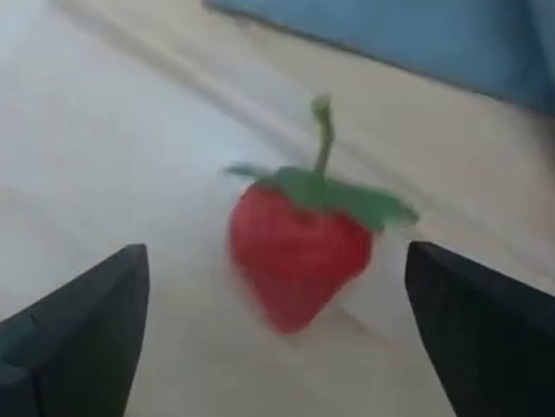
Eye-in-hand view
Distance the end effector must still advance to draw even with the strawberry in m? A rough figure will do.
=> 0.01 meters.
